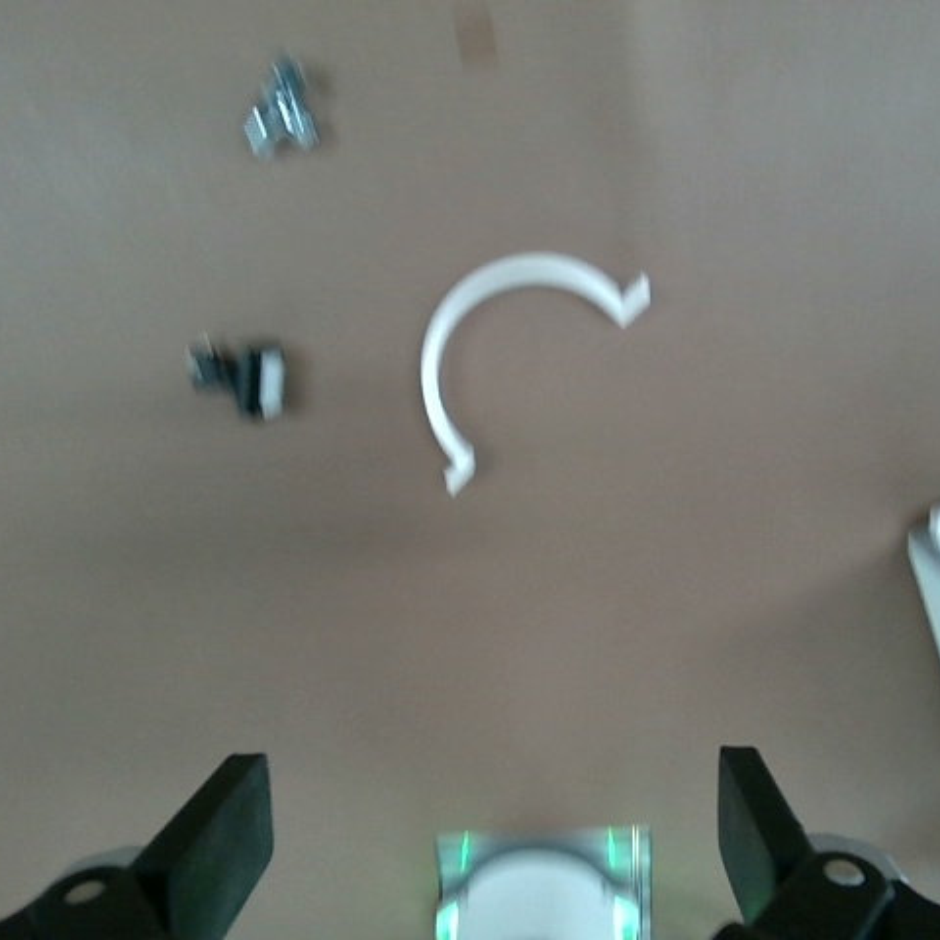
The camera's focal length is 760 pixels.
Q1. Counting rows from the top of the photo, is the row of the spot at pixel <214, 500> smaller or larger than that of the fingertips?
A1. smaller

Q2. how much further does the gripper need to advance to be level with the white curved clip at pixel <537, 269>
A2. 37.2 cm

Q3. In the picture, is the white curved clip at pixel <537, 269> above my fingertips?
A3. yes

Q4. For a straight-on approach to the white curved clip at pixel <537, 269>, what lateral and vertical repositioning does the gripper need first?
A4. right by 0.3 cm, up by 17.3 cm

